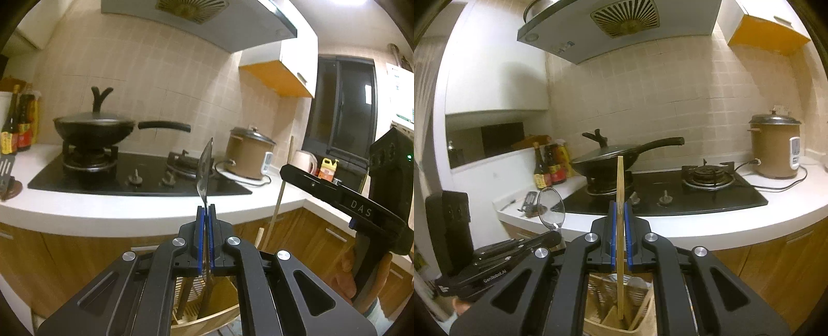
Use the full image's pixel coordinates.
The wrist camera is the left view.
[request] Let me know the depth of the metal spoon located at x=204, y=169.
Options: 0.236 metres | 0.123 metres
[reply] 0.123 metres
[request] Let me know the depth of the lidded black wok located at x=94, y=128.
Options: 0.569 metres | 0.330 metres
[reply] 0.330 metres
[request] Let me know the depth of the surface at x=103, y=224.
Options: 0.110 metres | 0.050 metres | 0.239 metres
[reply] 0.239 metres
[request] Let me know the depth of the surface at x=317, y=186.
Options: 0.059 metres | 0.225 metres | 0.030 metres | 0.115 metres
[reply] 0.115 metres
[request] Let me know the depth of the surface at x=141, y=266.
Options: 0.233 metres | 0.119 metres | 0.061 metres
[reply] 0.061 metres
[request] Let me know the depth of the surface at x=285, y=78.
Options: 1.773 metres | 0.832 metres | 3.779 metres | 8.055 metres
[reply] 0.832 metres
